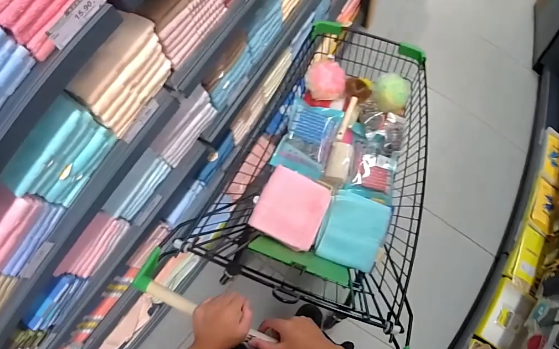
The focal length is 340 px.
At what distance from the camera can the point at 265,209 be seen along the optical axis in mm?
924

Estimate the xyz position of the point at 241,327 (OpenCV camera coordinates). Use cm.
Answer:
(-5.1, 25.8, 53.5)

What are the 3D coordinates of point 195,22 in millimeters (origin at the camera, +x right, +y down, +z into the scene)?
(-165, -319, 650)

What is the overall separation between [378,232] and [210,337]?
550 millimetres

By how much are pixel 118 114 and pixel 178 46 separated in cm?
18.9

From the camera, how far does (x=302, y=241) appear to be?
90.7 cm

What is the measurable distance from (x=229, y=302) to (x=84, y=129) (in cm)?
38.8

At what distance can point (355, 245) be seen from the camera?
91.4 centimetres

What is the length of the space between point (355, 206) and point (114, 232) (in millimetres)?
642

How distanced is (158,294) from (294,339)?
259 mm

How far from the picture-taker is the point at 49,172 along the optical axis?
486mm

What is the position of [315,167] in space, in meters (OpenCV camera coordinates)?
(0.108, -0.020, 1.013)

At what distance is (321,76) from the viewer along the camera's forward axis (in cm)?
104.3

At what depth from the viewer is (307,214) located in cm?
91.3

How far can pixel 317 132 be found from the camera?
1.03 metres

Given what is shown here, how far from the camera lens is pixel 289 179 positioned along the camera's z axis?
92.9 centimetres

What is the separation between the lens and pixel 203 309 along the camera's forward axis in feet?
1.76
